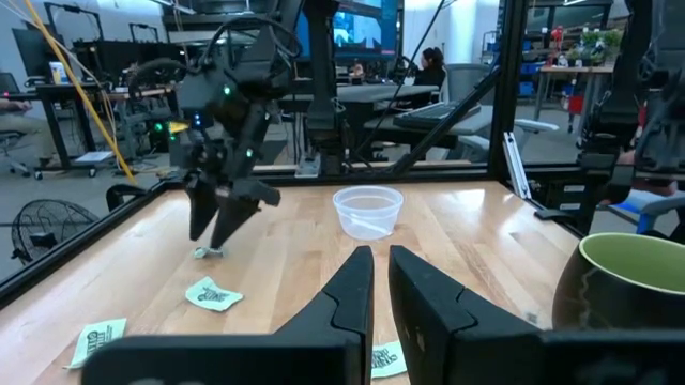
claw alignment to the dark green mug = 7 inches right, 3 inches down
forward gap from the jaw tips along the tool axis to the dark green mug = 4 inches
